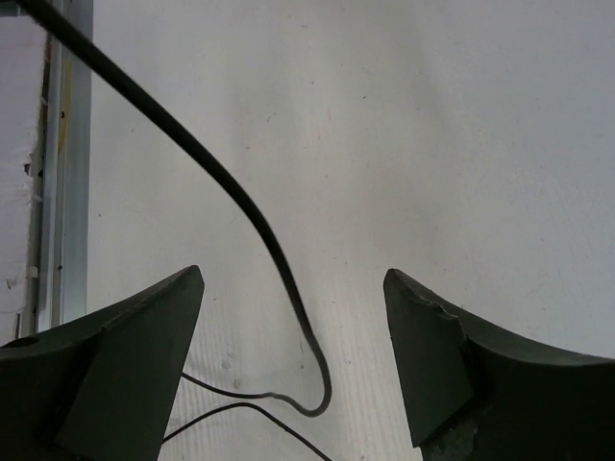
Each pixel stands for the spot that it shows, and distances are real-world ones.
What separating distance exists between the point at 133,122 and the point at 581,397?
0.359 metres

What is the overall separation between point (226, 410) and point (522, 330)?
229 millimetres

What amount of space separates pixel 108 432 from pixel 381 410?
223 millimetres

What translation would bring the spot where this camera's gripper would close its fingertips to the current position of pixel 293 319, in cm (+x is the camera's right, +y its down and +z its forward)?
(-0.4, 4.6, 13.3)

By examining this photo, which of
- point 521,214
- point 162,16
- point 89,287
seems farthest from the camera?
point 162,16

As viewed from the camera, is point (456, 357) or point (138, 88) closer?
point (456, 357)

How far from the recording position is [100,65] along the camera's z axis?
0.340 meters

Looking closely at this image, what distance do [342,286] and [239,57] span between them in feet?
0.772

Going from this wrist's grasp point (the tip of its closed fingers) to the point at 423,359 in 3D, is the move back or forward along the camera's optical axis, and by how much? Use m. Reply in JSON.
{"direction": "back", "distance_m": 0.048}

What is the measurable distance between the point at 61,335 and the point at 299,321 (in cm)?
21.1

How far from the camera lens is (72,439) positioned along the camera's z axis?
0.232 ft

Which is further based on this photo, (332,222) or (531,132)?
(531,132)

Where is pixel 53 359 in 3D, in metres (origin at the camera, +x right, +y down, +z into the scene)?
(-0.044, 0.021, 0.064)

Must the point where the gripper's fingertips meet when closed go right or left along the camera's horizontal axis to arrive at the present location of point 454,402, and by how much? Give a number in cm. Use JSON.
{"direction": "right", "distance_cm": 3.8}

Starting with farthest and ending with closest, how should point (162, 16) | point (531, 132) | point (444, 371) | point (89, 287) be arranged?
1. point (162, 16)
2. point (531, 132)
3. point (89, 287)
4. point (444, 371)

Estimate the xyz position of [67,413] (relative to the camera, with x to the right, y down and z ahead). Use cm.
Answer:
(-4.3, 3.2, 6.7)

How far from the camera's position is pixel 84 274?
0.944ft

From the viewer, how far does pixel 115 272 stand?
0.947 ft

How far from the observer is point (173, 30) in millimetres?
360

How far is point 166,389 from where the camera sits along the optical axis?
0.115 meters

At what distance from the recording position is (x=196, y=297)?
0.145 m

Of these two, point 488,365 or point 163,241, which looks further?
point 163,241

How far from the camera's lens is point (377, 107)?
341 mm

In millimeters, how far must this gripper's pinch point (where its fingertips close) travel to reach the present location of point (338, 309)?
145

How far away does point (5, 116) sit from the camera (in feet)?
1.061

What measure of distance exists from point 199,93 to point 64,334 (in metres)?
0.302

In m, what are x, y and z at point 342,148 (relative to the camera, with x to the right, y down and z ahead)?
(0.030, -0.076, 0.328)
